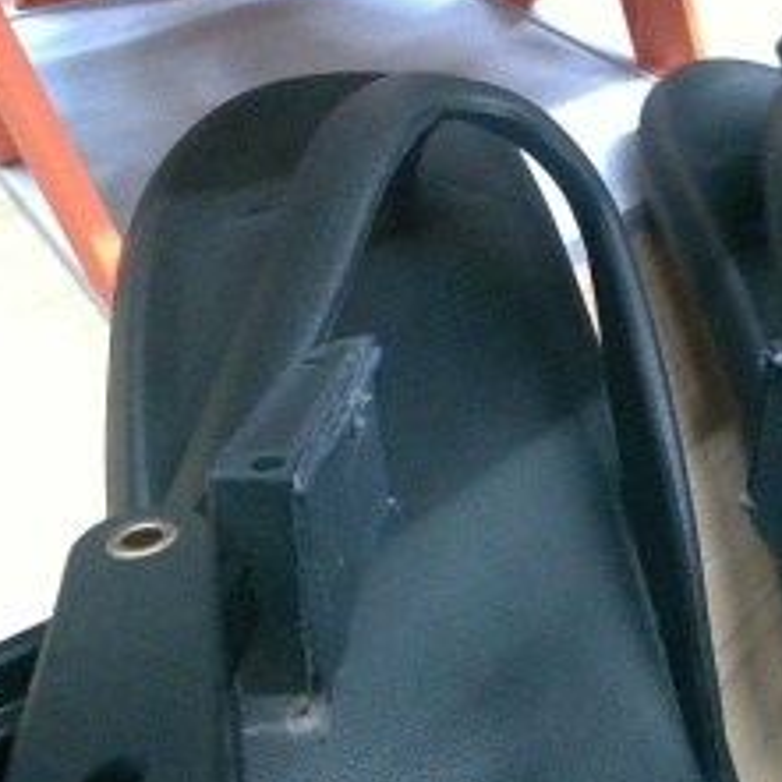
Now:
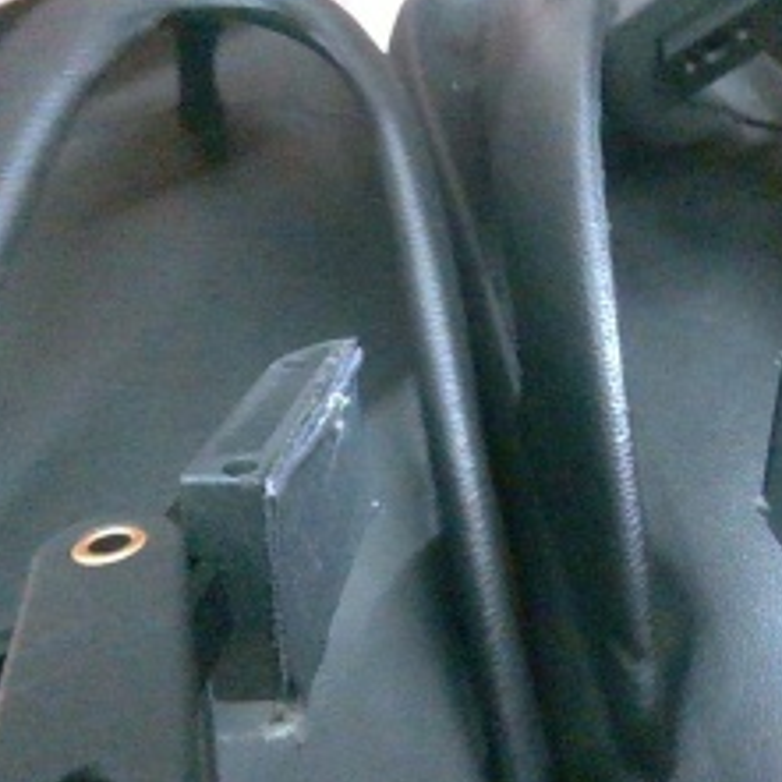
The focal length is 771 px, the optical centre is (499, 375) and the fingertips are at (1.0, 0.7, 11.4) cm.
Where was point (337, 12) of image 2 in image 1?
[554, 122]
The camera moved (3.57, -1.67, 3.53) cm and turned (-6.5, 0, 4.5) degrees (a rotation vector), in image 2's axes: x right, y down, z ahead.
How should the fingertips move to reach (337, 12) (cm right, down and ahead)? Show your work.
Same point in image 1: (554, 122)
Lens distortion: small
With the camera's turn undone = (554, 122) rotated by (6.5, 0, -4.5) degrees = (532, 17)
Parallax in x = 532 - 337 = 195 px
Pixels from centre = 532 - 499 = 33 px
Depth = (focal length × move right - pixels from centre × move ahead) / parallax = (771 × 3.57 - 33 × 3.53) / 195 = (2752.47 - 116.49) / 195 = 2635.98 / 195 = 13.5 cm
Right of the camera = (x - centre x) × depth / focal length = (337 - 499) × 13.5 / 771 = -2.8 cm
Down from the camera = (y - centre y) × depth / focal length = (12 - 375) × 13.5 / 771 = -6.4 cm
Offset = (right, down, depth) - fingertips = (-2.8, -6.4, 13.5) - (1.0, 0.7, 11.4) = (-3.8, -7.1, 2.1) cm
Would the fingertips close on that exact spot? no
